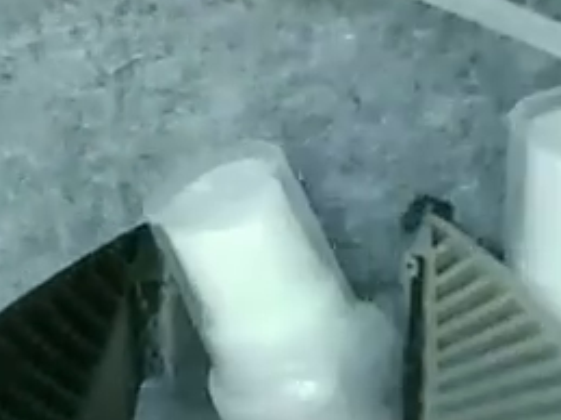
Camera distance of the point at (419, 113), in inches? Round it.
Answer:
Approximately 5 in
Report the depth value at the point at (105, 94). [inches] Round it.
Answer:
Approximately 4 in
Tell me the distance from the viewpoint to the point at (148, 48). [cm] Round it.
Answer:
Approximately 11 cm
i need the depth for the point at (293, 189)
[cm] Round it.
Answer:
Approximately 12 cm
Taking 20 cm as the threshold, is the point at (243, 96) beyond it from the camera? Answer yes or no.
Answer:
No
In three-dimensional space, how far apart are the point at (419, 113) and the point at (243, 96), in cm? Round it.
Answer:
Approximately 2 cm
